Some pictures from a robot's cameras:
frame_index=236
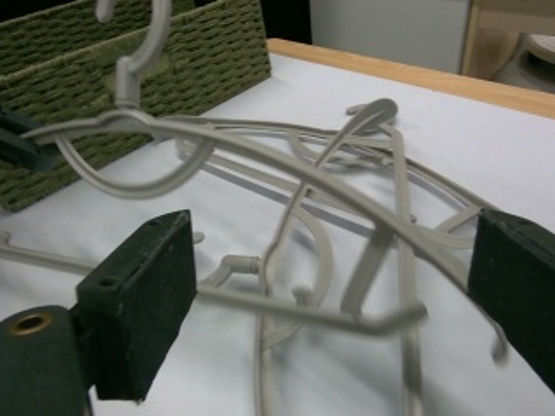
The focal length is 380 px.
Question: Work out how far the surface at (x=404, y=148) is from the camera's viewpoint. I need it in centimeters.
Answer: 38.1

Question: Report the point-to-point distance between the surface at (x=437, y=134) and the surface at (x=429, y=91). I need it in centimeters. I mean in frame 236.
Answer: 9.9

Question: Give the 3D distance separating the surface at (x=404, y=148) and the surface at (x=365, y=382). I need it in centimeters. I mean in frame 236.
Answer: 24.3

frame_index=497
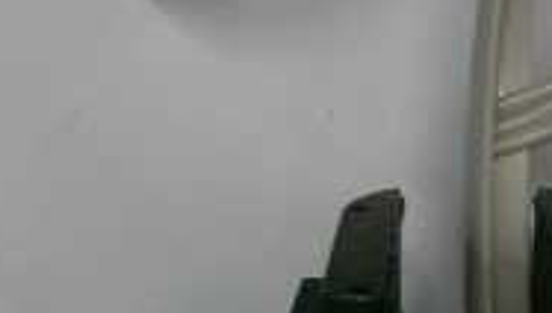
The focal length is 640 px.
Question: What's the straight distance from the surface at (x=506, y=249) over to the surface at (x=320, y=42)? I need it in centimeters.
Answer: 6.6

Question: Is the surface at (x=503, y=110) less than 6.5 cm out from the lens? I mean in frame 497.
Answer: nope

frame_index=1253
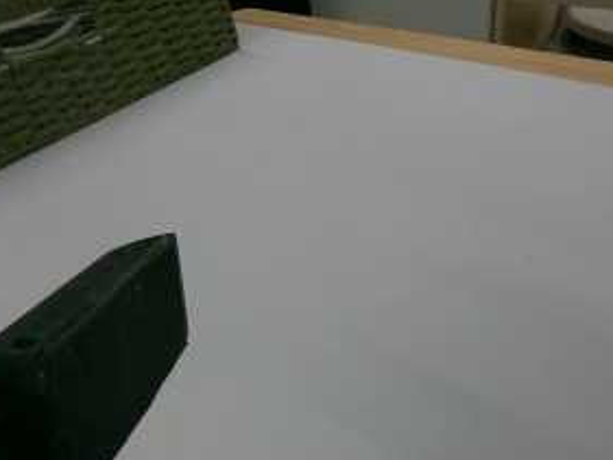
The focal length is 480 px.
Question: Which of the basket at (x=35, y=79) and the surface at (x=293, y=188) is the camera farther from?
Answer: basket at (x=35, y=79)

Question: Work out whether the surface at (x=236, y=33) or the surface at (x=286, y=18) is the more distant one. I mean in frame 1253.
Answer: surface at (x=286, y=18)

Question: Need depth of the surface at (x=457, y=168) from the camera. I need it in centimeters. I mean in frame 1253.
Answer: 32.8

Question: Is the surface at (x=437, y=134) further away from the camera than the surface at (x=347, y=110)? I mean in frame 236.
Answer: nope

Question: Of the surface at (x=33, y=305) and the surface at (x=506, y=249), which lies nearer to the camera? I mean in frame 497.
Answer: surface at (x=506, y=249)

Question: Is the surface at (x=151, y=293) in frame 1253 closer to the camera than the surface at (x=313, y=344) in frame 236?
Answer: yep

